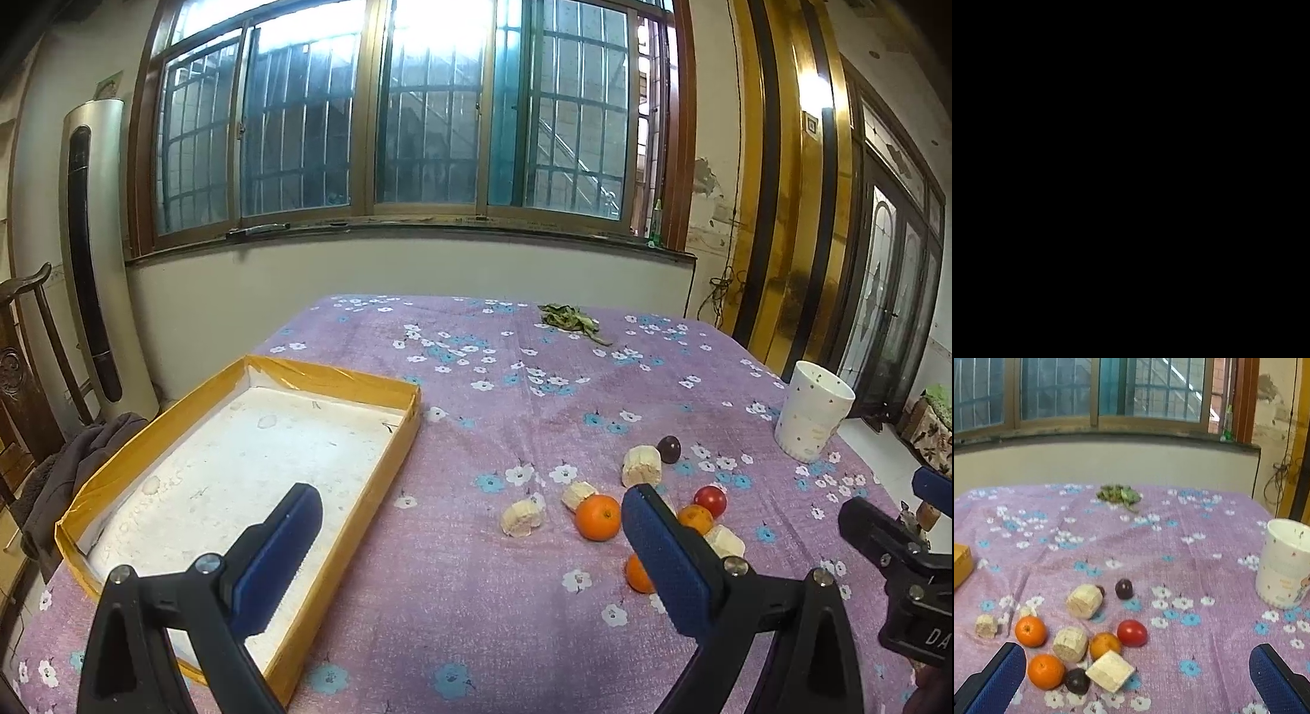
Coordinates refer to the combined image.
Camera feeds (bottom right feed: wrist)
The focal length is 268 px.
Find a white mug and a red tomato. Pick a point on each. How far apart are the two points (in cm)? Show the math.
White mug: at (1295, 564), depth ≈ 29.5 cm
Red tomato: at (1132, 632), depth ≈ 27.5 cm
Offset across the image ≈ 21.6 cm
Depth offset = 29.5 - 27.5 = 2.0 cm
Total distance = sqrt(offset across the image^2 + depth offset^2) = sqrt(21.6^2 + 2.0^2) = 21.7 cm
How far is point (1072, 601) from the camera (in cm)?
30.6
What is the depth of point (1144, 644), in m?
0.289
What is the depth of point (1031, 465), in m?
1.278
